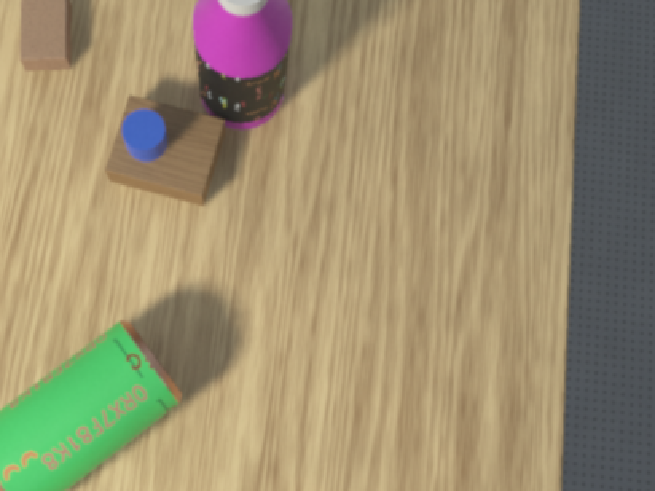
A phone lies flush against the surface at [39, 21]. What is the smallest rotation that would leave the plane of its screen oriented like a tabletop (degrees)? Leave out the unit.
0
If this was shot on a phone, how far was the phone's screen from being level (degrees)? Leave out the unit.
12
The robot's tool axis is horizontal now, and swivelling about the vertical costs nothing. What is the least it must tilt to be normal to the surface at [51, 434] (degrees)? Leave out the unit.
84
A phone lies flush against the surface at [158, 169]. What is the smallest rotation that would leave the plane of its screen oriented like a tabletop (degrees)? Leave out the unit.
1
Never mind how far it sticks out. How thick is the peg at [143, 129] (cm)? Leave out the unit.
2.9
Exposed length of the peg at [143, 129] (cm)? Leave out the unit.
2.8
